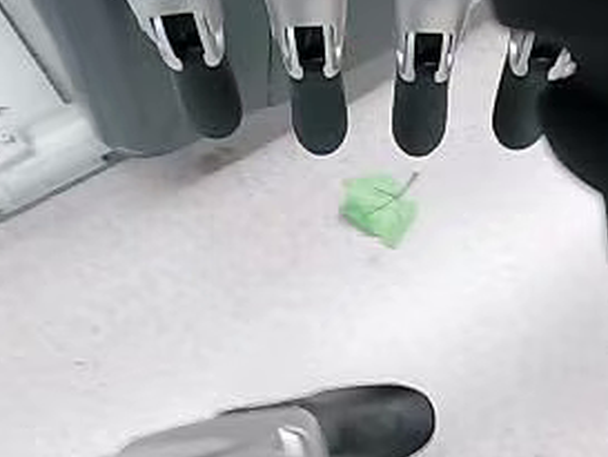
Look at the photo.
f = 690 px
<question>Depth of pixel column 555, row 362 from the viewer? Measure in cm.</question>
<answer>Roughly 61.0 cm from the viewpoint.</answer>
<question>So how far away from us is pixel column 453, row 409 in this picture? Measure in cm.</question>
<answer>Its depth is about 59.4 cm.</answer>
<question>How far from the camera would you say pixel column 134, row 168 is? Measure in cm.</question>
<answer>Maybe 69.3 cm.</answer>
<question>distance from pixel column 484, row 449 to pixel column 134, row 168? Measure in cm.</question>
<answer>41.0 cm</answer>
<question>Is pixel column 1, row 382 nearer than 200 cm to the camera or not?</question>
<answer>Yep.</answer>
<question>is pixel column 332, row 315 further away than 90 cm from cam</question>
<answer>Nope.</answer>
